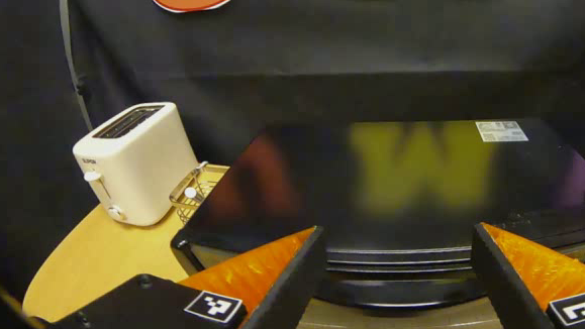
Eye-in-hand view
In terms of distance to the camera, which is greater: the black electric oven at column 411, row 184 or the spot at pixel column 342, row 288?
black electric oven at column 411, row 184
The spot at pixel column 338, row 22 further away than the spot at pixel column 390, row 153?
Yes
Tell me the distance from the viewpoint to the spot at pixel column 446, row 197. [centimetres] Leave out the unit.
18
Camera distance of the spot at pixel column 367, row 162? [centimetres] Leave out the unit.
23
Of the spot at pixel column 343, row 95 and the spot at pixel column 351, row 155, which one is farther from the camera?
spot at pixel column 343, row 95
